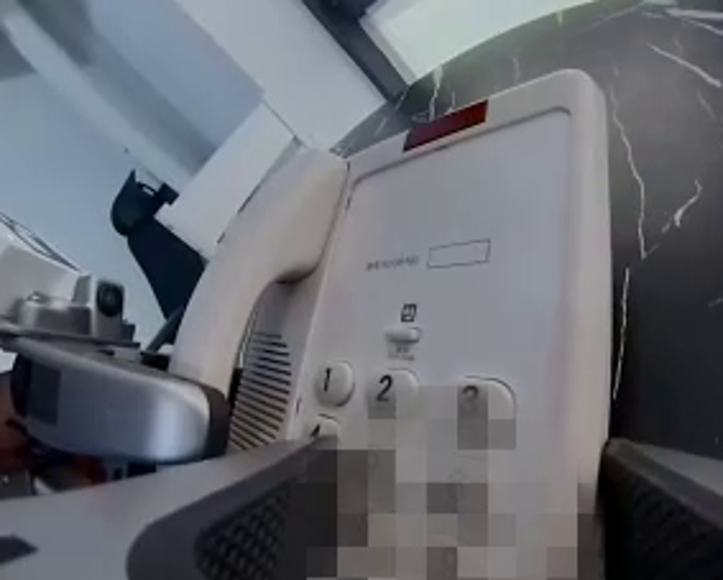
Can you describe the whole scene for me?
A white telephone with a handset on its left side fills much of the view, set against a black, white-veined marble-look surface. Gray gripper parts reach in from the lower edges, and the lower part of the keypad is hidden by blocky pixelation. Behind it on the left are a silver-gray device and a pale, blurry background.
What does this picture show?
It shows a close-up, tilted view of a white corded-style telephone with numbered buttons, lying on a dark surface with white veins.
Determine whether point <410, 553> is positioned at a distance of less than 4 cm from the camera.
nope
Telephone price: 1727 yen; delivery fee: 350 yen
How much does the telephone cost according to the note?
1727 yen
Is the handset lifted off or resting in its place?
The handset is resting in its place on the phone.
